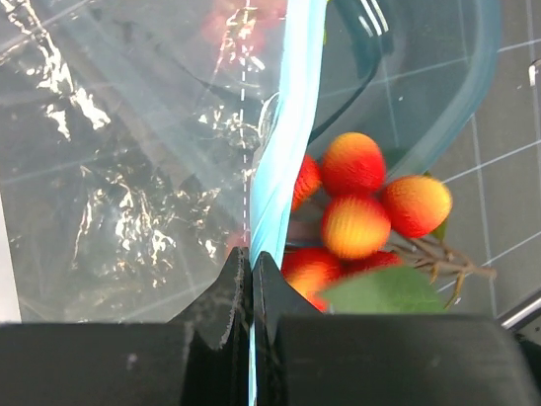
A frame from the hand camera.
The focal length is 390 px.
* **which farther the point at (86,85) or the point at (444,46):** point at (444,46)
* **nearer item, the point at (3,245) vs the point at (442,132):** point at (3,245)
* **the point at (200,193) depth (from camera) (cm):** 27.5
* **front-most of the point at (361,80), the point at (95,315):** point at (95,315)
